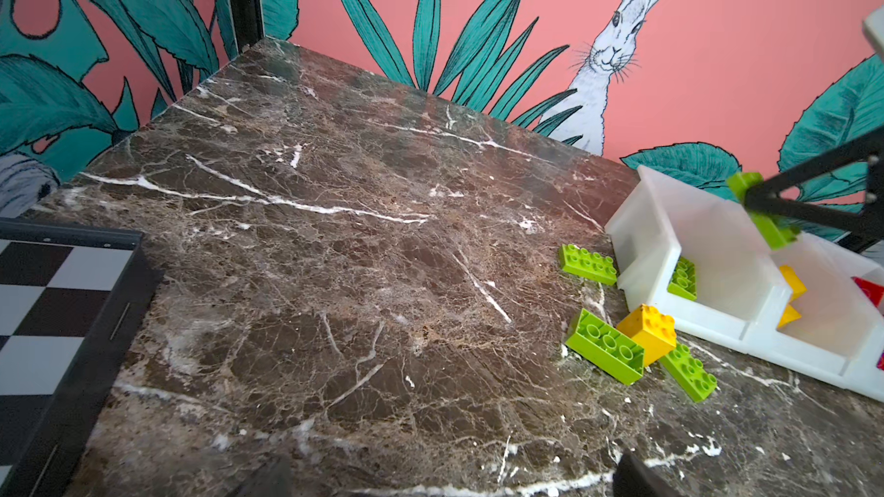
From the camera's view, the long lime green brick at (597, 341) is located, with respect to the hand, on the right.
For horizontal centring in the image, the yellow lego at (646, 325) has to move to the left.
